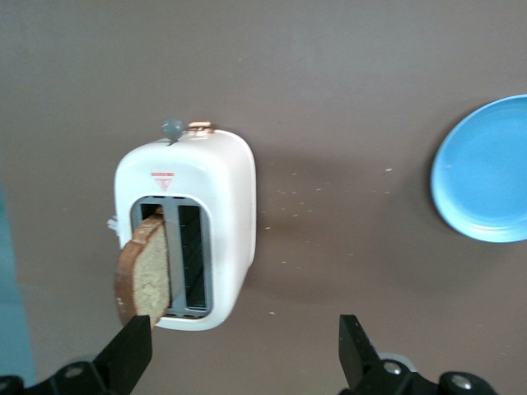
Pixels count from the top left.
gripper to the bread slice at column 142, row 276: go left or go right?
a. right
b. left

b

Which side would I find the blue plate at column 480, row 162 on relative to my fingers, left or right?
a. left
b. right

b

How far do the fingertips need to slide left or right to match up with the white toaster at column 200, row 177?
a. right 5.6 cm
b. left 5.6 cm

b

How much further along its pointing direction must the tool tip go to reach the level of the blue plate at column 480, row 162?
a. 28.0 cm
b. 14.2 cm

a

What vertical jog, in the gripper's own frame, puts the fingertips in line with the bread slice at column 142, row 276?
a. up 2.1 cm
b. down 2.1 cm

b

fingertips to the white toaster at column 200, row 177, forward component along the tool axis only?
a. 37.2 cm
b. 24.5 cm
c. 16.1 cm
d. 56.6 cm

c

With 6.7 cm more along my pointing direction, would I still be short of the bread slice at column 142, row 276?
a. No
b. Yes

b

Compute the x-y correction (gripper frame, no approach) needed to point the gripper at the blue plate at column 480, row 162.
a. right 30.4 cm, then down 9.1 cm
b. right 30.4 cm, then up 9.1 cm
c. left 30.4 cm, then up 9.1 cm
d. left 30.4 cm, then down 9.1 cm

b

